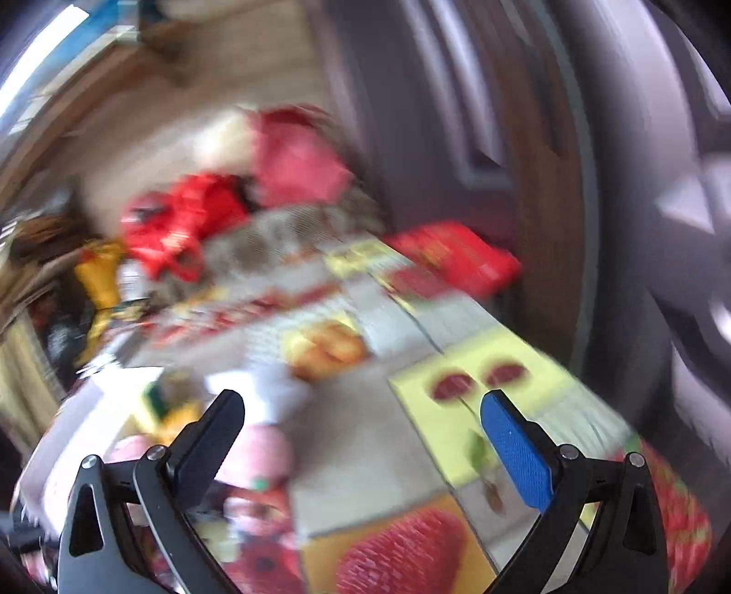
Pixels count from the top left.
distance camera to the surface at x=279, y=155 (m):
0.698
depth order the surface at x=281, y=73 vs the surface at x=454, y=165 - farther:
surface at x=281, y=73
measured distance the surface at x=281, y=73 to the surface at x=535, y=431 (m):
1.299
